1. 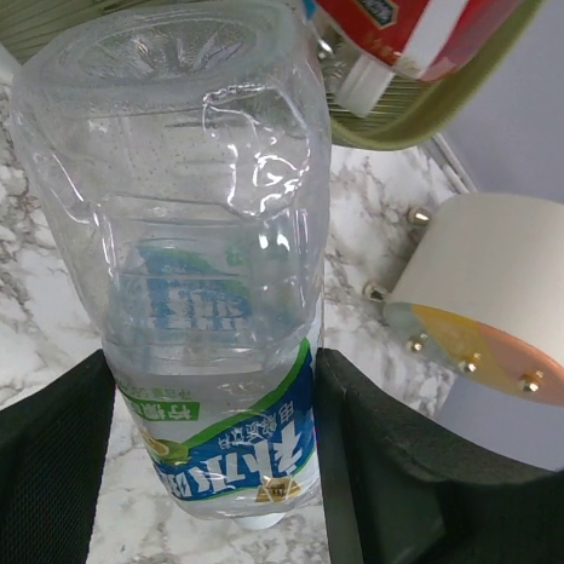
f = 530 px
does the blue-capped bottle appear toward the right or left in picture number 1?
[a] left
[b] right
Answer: [a]
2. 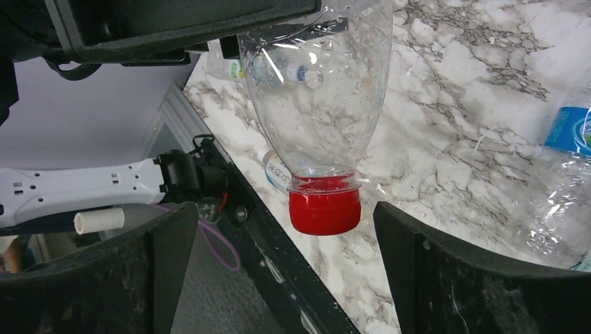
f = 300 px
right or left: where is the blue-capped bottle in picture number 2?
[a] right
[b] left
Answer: [a]
